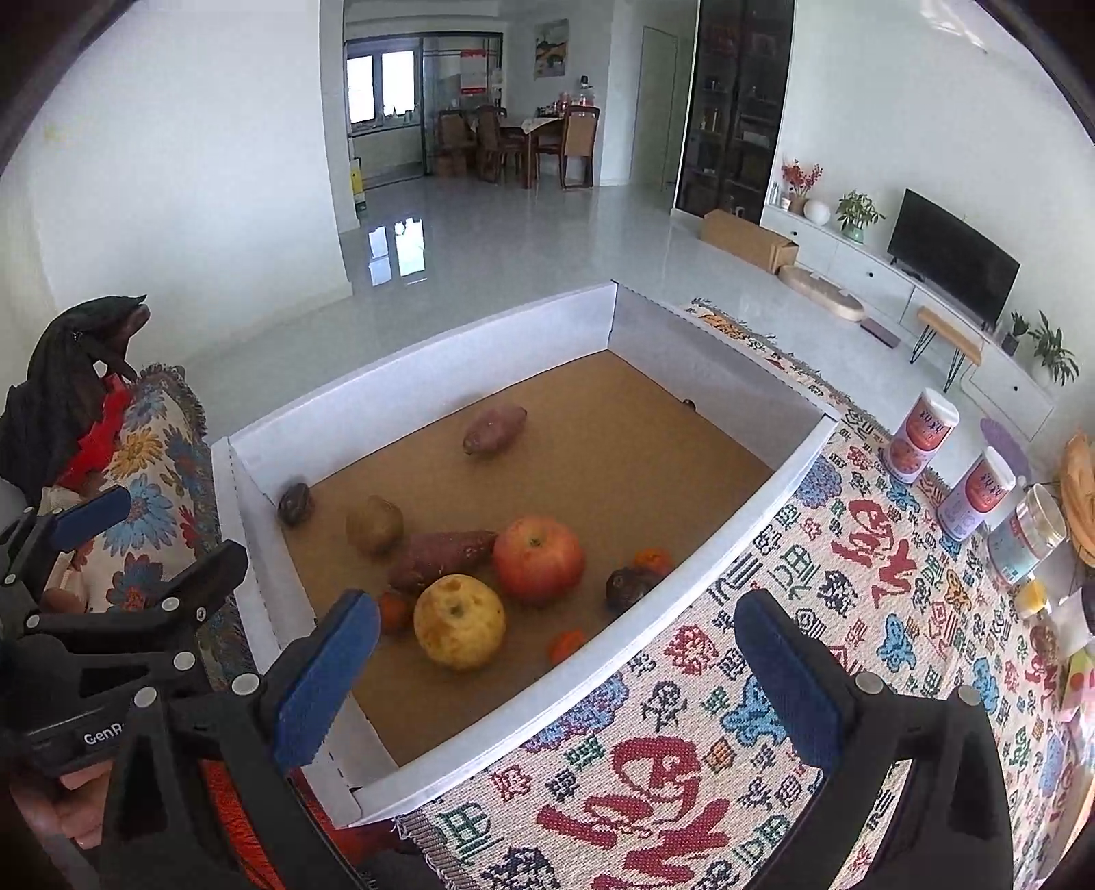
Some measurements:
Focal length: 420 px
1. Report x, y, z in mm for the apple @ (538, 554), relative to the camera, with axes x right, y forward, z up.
(-11, 282, -57)
